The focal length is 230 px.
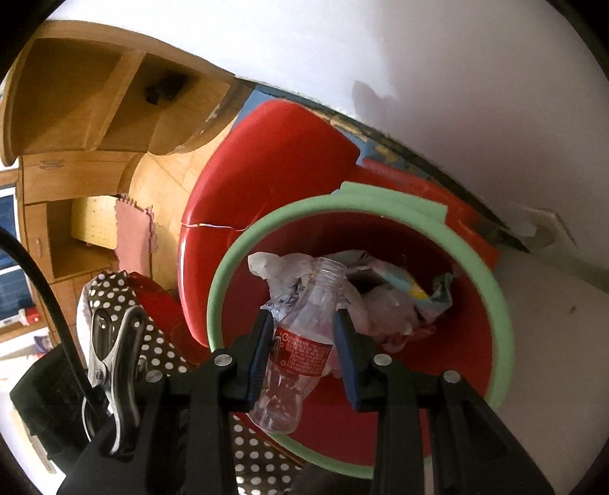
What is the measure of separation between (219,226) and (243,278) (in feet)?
0.174

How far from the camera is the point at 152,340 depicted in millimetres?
650

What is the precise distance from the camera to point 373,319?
226mm

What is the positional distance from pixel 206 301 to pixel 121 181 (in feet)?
4.592

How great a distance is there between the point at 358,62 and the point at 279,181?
16.6 cm

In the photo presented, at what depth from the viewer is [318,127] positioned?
0.179m

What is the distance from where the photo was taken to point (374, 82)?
0.710ft

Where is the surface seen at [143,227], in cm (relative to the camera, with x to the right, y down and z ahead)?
(-89.7, -15.5, 108.5)

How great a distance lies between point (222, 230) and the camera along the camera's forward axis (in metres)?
0.208

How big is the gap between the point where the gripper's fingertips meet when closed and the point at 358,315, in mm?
72

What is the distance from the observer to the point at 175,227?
95.0cm

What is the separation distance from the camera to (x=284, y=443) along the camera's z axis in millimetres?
172

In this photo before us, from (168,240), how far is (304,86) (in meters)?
0.940

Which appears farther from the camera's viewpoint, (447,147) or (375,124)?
(375,124)

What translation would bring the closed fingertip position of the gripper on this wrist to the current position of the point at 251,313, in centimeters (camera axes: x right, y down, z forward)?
(-5.4, 2.3, 10.1)

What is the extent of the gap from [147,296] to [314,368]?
0.941 meters

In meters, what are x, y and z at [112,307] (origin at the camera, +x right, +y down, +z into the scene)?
(-0.698, 0.192, 0.631)

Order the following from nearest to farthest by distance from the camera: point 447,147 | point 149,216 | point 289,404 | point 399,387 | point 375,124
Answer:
point 399,387 < point 289,404 < point 447,147 < point 375,124 < point 149,216

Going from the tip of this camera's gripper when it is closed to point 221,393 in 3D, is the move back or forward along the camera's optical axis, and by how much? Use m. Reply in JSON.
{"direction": "back", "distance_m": 0.067}

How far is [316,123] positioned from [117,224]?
1.721m

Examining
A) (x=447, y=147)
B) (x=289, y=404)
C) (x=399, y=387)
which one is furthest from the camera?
(x=447, y=147)

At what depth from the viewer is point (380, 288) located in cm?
22.3

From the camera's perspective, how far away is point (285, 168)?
19.8cm

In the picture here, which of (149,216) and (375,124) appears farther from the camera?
(149,216)

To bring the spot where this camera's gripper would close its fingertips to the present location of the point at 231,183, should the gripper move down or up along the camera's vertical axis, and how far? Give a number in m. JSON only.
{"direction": "up", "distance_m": 0.097}

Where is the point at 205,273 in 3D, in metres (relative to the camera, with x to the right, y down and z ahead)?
(-0.097, 0.018, 0.219)

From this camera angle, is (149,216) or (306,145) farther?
(149,216)
